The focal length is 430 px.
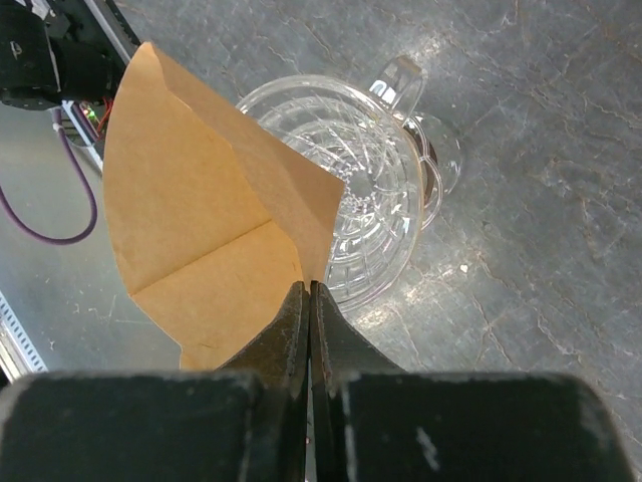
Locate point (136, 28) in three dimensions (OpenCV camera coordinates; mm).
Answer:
(-201, -231, 465)

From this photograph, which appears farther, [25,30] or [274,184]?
[25,30]

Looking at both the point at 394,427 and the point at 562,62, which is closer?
the point at 394,427

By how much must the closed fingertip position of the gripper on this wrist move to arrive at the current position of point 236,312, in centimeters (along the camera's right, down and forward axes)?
(-2.9, 1.0, 1.8)

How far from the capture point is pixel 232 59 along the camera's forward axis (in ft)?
1.397

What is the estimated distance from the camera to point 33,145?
576 mm

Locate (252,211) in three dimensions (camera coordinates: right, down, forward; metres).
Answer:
(-0.029, -0.012, 0.181)

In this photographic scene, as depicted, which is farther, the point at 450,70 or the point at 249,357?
the point at 450,70

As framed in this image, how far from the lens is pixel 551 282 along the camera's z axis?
0.351 meters

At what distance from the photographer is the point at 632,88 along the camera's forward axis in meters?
0.301

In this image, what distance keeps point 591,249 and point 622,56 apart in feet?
0.454

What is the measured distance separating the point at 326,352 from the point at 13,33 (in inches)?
17.47

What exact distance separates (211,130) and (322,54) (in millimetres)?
261

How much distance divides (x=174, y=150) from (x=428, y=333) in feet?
1.027

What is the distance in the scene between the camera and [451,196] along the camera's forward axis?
1.209 feet

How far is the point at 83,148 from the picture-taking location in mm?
538

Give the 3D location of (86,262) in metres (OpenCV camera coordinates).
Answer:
(-0.320, 0.029, 0.583)

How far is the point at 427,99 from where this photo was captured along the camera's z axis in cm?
35.9

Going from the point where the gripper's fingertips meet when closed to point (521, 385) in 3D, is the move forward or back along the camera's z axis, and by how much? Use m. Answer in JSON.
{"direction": "back", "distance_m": 0.116}

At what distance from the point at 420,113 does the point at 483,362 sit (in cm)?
22.5

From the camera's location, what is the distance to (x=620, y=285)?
1.086ft

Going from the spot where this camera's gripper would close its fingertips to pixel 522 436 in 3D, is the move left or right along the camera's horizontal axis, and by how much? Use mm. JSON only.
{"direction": "right", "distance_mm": 19}

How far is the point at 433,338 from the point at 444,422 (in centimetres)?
39.2

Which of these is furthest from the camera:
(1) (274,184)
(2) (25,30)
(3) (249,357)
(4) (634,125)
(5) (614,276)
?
(2) (25,30)

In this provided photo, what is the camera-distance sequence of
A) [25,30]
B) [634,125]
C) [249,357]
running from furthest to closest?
[25,30] > [634,125] > [249,357]

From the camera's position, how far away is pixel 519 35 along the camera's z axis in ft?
1.056

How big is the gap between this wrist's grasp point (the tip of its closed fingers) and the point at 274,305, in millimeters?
22
